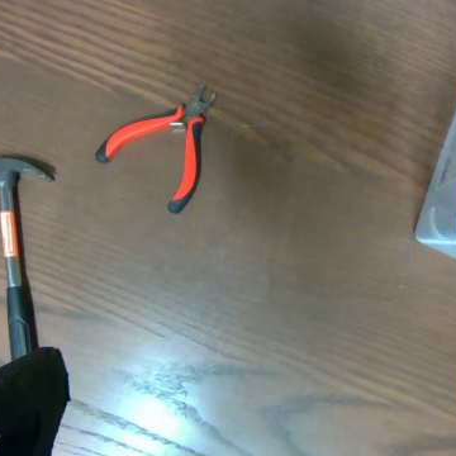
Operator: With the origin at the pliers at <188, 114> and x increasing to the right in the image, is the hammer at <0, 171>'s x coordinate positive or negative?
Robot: negative
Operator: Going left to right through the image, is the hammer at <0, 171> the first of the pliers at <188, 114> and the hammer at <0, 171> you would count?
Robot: yes
